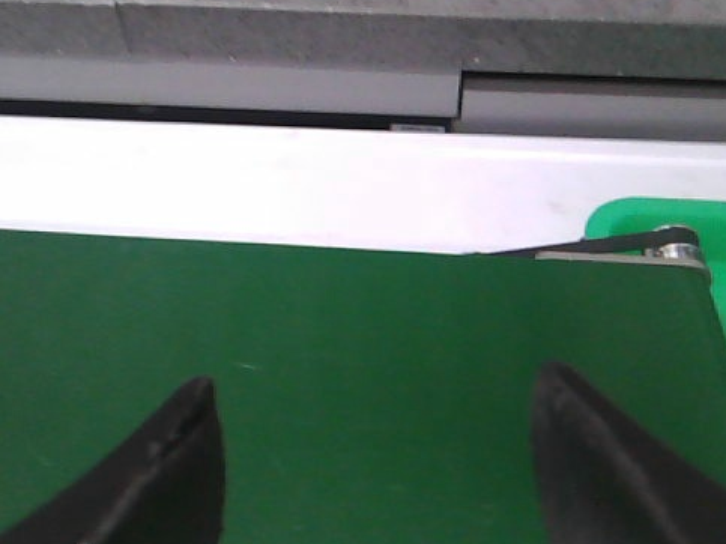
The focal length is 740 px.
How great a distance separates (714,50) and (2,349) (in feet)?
1.415

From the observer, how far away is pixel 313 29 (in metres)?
0.467

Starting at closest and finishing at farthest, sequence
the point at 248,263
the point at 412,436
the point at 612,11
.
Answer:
the point at 412,436 < the point at 248,263 < the point at 612,11

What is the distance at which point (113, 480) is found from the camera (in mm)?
84

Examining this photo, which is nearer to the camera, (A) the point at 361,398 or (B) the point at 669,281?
(A) the point at 361,398

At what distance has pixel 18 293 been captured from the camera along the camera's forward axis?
1.120 ft

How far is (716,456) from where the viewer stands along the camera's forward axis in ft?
0.943

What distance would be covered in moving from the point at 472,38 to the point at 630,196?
0.478 ft

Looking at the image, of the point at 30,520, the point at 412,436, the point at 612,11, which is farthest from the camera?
the point at 612,11

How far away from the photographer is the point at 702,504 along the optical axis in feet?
0.248

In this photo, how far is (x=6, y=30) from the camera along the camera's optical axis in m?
0.485

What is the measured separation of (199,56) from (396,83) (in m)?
0.135

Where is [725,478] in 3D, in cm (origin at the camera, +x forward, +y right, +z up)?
(28.2, 13.4, -7.6)

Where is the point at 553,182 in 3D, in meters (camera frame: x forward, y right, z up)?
(0.493, 0.128, 0.060)

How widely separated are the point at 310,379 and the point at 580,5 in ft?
0.999

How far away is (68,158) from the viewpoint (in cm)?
50.8

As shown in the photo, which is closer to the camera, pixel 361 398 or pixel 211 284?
pixel 361 398

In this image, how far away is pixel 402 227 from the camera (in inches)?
18.32

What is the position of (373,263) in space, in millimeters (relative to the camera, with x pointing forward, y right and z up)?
(351, 5, 4)

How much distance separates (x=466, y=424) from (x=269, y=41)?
295 millimetres

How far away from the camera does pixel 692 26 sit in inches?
17.52

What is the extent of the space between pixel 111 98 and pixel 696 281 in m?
0.412

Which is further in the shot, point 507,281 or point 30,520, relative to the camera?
point 507,281
